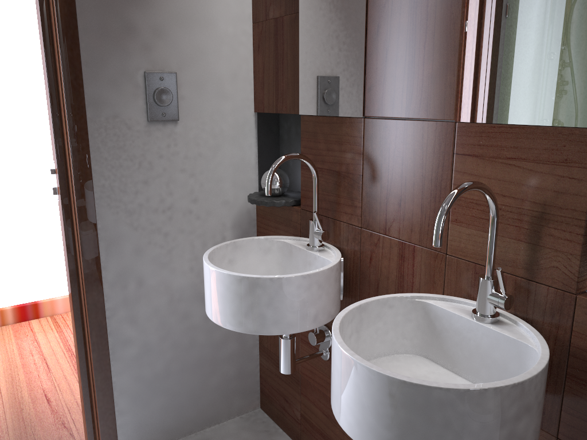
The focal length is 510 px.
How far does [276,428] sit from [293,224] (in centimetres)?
90

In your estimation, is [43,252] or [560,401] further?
[43,252]

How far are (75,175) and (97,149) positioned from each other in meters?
0.11

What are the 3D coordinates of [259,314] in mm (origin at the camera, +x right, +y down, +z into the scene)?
(-91, 254, 1361)

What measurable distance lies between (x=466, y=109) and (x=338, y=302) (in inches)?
26.1

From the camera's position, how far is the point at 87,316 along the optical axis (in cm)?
173

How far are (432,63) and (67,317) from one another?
278 cm

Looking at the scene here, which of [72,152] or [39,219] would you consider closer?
[72,152]

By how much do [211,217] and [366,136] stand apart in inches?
29.4

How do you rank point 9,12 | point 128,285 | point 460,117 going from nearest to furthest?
point 460,117 < point 128,285 < point 9,12

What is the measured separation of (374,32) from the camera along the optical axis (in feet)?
4.41

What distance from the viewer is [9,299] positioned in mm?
3043

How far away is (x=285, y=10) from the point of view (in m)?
1.67

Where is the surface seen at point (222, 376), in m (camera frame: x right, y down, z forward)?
(-0.29, 0.64, 2.09)

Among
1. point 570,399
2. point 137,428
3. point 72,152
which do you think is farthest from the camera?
point 137,428

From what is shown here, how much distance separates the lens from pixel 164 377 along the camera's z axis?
1940mm

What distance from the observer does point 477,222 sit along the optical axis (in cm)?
115

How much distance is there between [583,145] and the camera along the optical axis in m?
0.93

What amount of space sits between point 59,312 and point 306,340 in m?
2.04

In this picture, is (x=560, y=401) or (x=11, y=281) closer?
(x=560, y=401)

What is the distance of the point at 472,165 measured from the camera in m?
1.14

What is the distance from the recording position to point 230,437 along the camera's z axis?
204 centimetres

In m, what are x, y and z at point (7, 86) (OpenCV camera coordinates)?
(-1.59, -0.74, 2.83)
